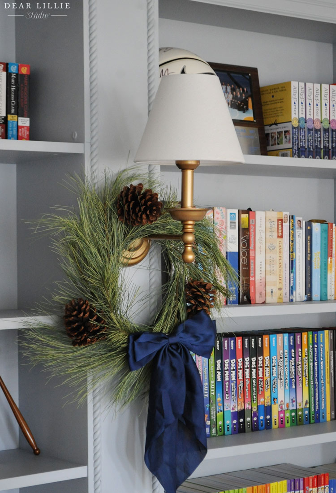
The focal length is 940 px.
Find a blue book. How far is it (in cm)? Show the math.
Location: (233, 386)
Opposite edges: (232, 337), (234, 434)
Size in pixels = √((234 - 232)² + (434 - 337)²) = 97 px
True size ≈ 22.4 cm
Depth = focal length × true size / size in pixels = 940 × 22.4 / 97 = 217.1 cm
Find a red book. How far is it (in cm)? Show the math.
Location: (23, 102)
Opposite edges: (23, 64), (23, 139)
Size in pixels = 139 - 64 = 75 px
True size ≈ 15.9 cm
Depth = focal length × true size / size in pixels = 940 × 15.9 / 75 = 199.3 cm
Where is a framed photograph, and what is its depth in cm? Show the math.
Location: (243, 105)
Opposite edges: (231, 65), (258, 153)
Size in pixels = √((258 - 231)² + (153 - 65)²) = 92 px
True size ≈ 21.8 cm
Depth = focal length × true size / size in pixels = 940 × 21.8 / 92 = 222.7 cm
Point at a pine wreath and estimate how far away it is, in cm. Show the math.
Location: (113, 285)
Opposite edges: (74, 399), (154, 182)
Size in pixels = √((154 - 74)² + (399 - 182)²) = 231 px
True size ≈ 46.5 cm
Depth = focal length × true size / size in pixels = 940 × 46.5 / 231 = 189.2 cm
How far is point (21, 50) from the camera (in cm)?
212.5
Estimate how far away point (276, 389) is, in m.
2.24
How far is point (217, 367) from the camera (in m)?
2.17
